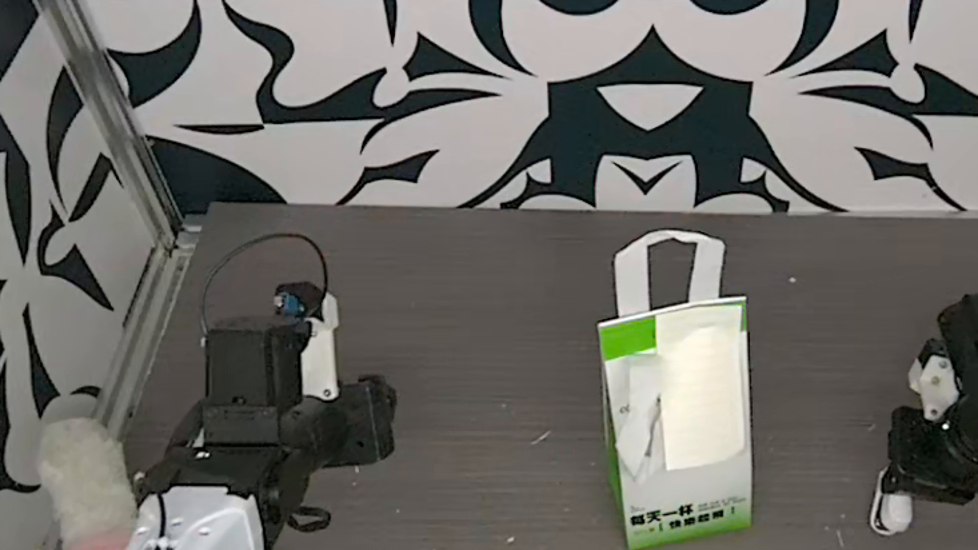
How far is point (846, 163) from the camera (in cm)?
121.8
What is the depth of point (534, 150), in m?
1.20
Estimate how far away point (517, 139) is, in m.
1.17
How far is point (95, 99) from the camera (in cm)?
109.4
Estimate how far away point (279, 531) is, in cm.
64.5
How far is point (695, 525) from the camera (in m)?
0.93
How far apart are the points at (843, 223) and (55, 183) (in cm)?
89.1
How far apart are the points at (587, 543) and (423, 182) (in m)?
0.51
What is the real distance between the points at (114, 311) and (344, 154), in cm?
31.7
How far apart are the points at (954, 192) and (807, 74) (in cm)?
27.7
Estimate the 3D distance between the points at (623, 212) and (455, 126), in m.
0.24
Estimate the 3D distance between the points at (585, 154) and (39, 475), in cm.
66.3
